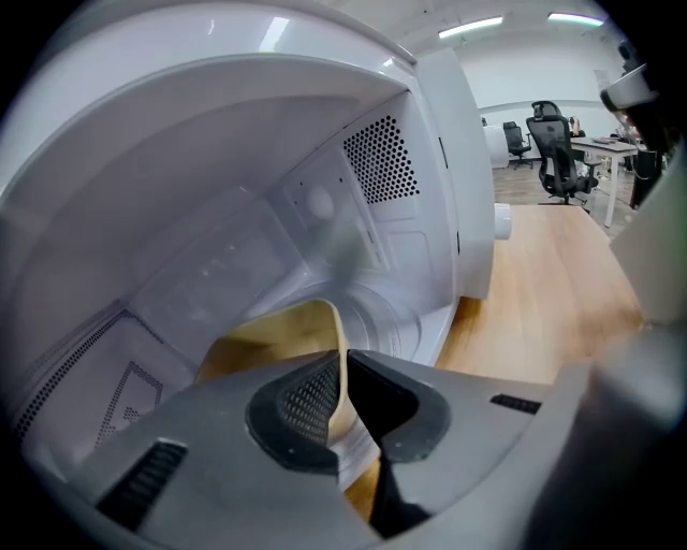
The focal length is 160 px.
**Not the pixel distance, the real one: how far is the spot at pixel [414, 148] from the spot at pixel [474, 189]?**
roughly 6.8 centimetres

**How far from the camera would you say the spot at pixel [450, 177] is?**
roughly 10.5 centimetres

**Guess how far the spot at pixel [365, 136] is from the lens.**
roughly 10.0 centimetres

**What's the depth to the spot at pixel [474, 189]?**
roughly 10.4 centimetres

